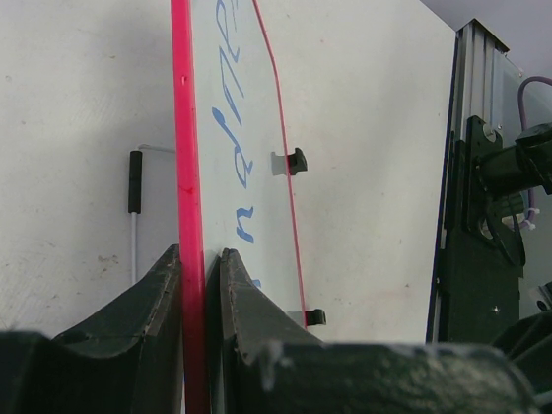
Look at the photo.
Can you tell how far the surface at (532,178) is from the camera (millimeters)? approx. 581 millimeters
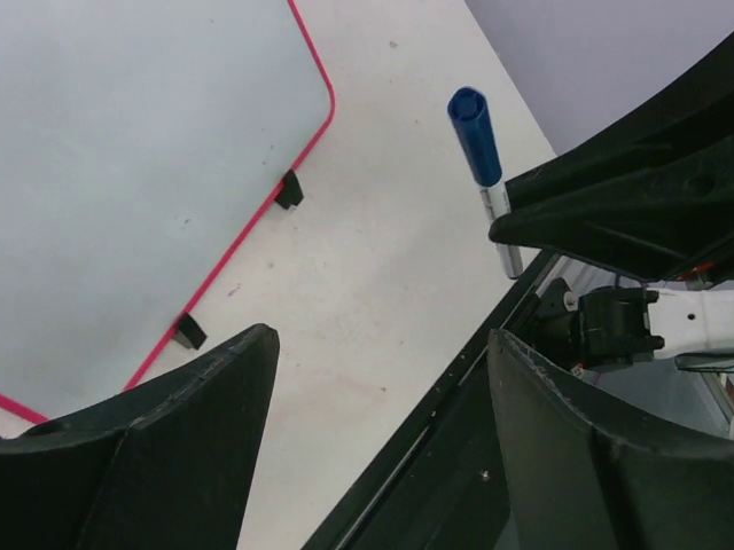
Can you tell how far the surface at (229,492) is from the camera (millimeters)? approx. 113 millimeters
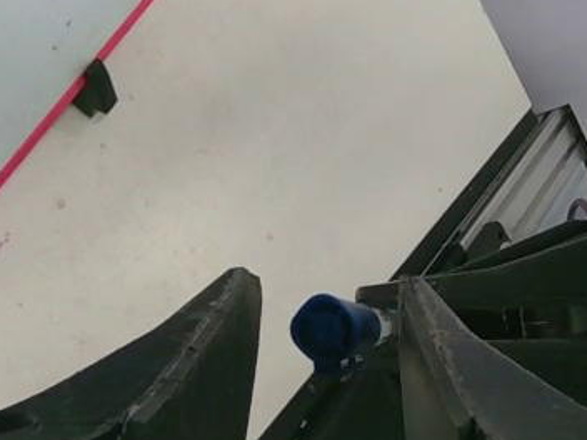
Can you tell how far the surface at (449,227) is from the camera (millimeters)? approx. 625 millimeters
